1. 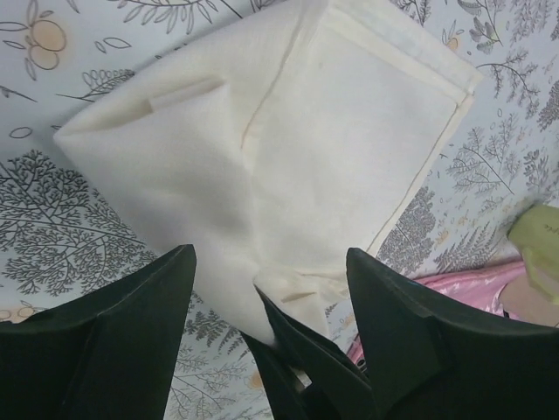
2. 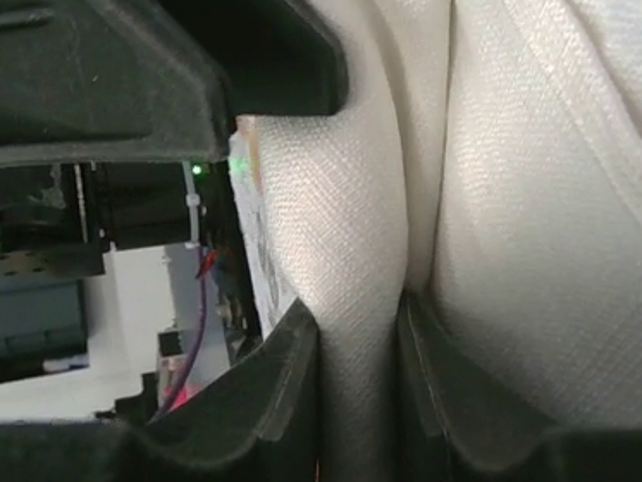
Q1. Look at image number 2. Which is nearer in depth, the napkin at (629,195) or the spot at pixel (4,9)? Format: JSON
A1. {"estimate": "napkin at (629,195)"}

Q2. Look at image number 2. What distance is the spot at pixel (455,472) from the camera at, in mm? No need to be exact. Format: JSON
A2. {"estimate_mm": 61}

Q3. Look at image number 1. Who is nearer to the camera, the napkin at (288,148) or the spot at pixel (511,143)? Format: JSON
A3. {"estimate": "napkin at (288,148)"}

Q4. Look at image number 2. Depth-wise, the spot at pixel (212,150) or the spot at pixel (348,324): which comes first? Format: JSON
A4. {"estimate": "spot at pixel (212,150)"}

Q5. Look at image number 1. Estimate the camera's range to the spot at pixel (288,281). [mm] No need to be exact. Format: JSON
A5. {"estimate_mm": 245}

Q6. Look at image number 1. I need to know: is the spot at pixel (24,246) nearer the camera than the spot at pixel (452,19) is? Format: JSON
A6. {"estimate": true}

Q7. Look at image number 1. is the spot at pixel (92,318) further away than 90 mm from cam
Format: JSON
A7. {"estimate": false}

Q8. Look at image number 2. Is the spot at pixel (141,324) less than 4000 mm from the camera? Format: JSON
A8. {"estimate": true}

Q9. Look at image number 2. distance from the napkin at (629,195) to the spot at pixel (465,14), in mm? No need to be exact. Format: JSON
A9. {"estimate_mm": 51}

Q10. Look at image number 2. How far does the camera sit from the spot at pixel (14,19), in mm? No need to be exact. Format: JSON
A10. {"estimate_mm": 111}

